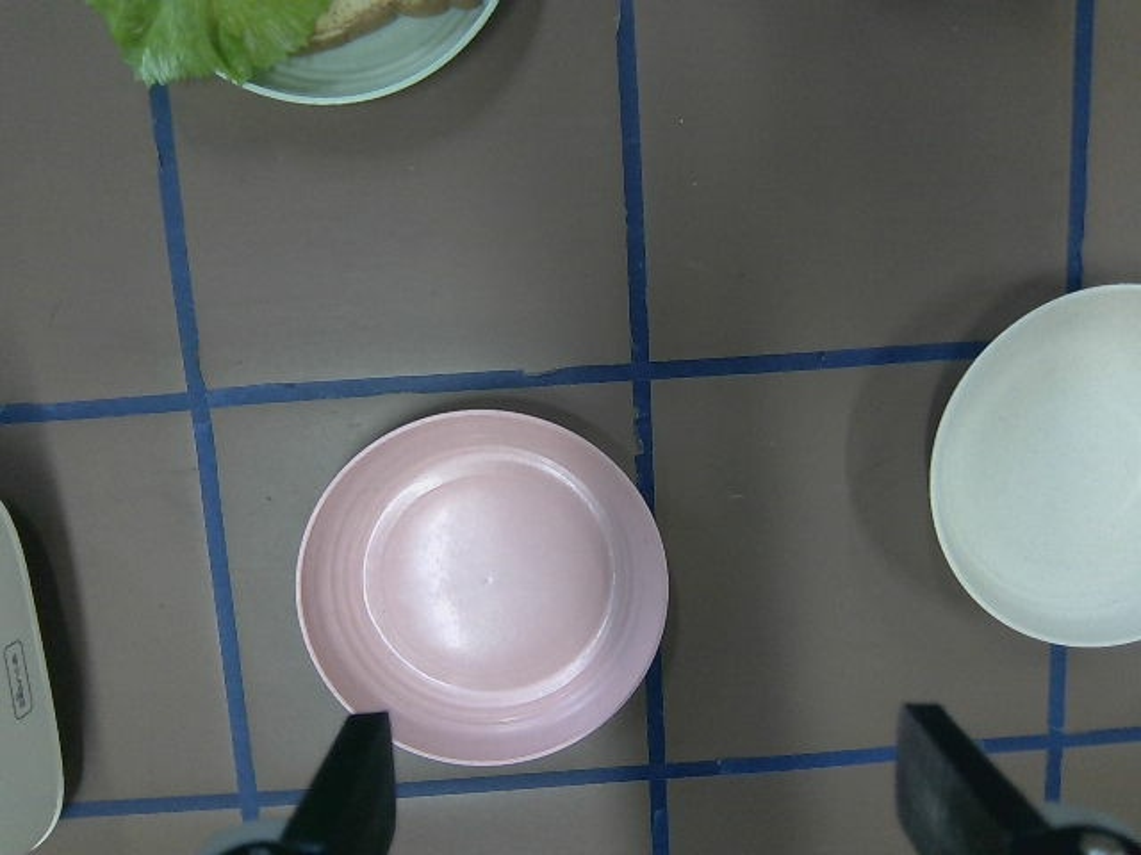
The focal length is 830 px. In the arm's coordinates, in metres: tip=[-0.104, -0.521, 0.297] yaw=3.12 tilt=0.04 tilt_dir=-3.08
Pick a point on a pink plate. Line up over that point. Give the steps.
Pink plate: pixel (485, 588)
Going straight down, the gripper lands at: (581, 473)
Gap right in the picture ≈ -0.056 m
Gap up in the picture ≈ -0.065 m
Picture right, in the arm's axes = (cos(yaw), sin(yaw)) = (cos(3.12), sin(3.12)) = (-1.000, 0.022)
Picture up, in the arm's axes = (-sin(yaw), cos(yaw)) = (-0.022, -1.000)
Move = gap right · picture right + gap up · picture up = -0.056 · (-1.000, 0.022) + (-0.065) · (-0.022, -1.000) = (0.057, 0.064) m
Target = tip + move = (-0.104, -0.521) + (0.057, 0.064) = (-0.047, -0.457) m
Length of the move = √(0.057² + 0.064²) = 0.086 m
Already lined up (within 0.02 m)? 0.086 ≥ 0.02, so no
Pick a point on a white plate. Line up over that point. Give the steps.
White plate: pixel (1036, 462)
Going straight down, the gripper lands at: (581, 473)
Gap right in the picture ≈ 0.259 m
Gap up in the picture ≈ 0.001 m
Picture right, in the arm's axes = (cos(yaw), sin(yaw)) = (cos(3.12), sin(3.12)) = (-1.000, 0.022)
Picture up, in the arm's axes = (-sin(yaw), cos(yaw)) = (-0.022, -1.000)
Move = gap right · picture right + gap up · picture up = 0.259 · (-1.000, 0.022) + 0.001 · (-0.022, -1.000) = (-0.259, 0.005) m
Target = tip + move = (-0.104, -0.521) + (-0.259, 0.005) = (-0.363, -0.516) m
Length of the move = √((-0.259)² + 0.005²) = 0.259 m
Already lined up (within 0.02 m)? 0.259 ≥ 0.02, so no
